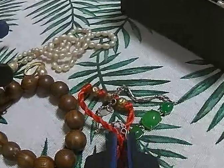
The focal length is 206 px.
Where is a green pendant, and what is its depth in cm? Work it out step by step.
Position in the image: (151, 119)
Edges: (143, 126), (158, 112)
Apparent size = √((158 - 143)² + (126 - 112)²) = 21 px
Actual size ≈ 1.5 cm
Distance = focal length · actual size / apparent size = 206 · 1.5 / 21 = 14.7 cm
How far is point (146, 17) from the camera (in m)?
0.188
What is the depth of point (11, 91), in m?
0.142
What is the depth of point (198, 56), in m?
0.174
